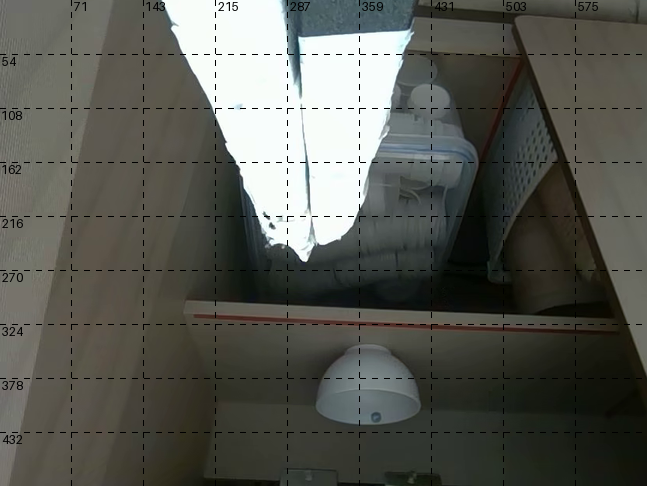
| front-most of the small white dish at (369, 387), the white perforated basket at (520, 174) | small white dish |
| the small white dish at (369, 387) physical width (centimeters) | 10.8 |
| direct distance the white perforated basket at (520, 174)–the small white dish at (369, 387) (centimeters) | 41.1 |
